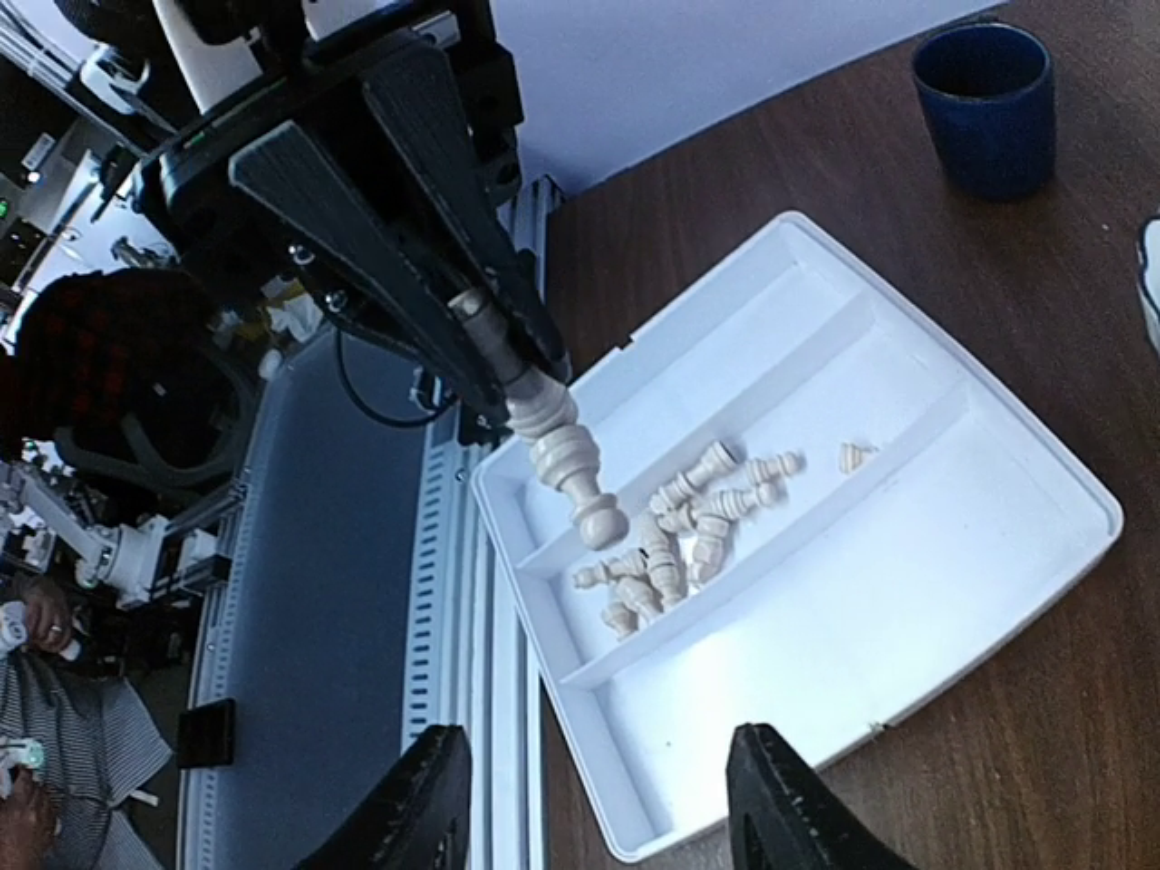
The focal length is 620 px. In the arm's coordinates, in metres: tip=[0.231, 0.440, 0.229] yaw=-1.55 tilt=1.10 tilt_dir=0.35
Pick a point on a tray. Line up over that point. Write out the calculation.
Tray: pixel (863, 593)
Where the gripper would land: (844, 759)
Gap right in the picture ≈ 0.022 m
Gap up in the picture ≈ 0.078 m
Picture right, in the arm's axes = (cos(yaw), sin(yaw)) = (cos(-1.55), sin(-1.55)) = (0.021, -1.000)
Picture up, in the arm's axes = (-sin(yaw), cos(yaw)) = (1.000, 0.021)
Move = gap right * picture right + gap up * picture up = 0.022 * (0.021, -1.000) + 0.078 * (1.000, 0.021) = (0.078, -0.020) m
New position = tip + move = (0.231, 0.440) + (0.078, -0.020) = (0.309, 0.420) m
Length of the move = sqrt(0.078^2 + (-0.020)^2) = 0.081 m
Lined up before the move (within 0.02 m)? 0.081 >= 0.02, so no
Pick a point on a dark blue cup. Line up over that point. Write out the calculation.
Dark blue cup: pixel (985, 77)
Where the gripper would land: (844, 759)
Gap right in the picture ≈ 0.209 m
Gap up in the picture ≈ 0.346 m
Picture right, in the arm's axes = (cos(yaw), sin(yaw)) = (cos(-1.55), sin(-1.55)) = (0.021, -1.000)
Picture up, in the arm's axes = (-sin(yaw), cos(yaw)) = (1.000, 0.021)
Move = gap right * picture right + gap up * picture up = 0.209 * (0.021, -1.000) + 0.346 * (1.000, 0.021) = (0.350, -0.202) m
New position = tip + move = (0.231, 0.440) + (0.350, -0.202) = (0.581, 0.238) m
Length of the move = sqrt(0.350^2 + (-0.202)^2) = 0.404 m
Lined up before the move (within 0.02 m)? 0.404 >= 0.02, so no
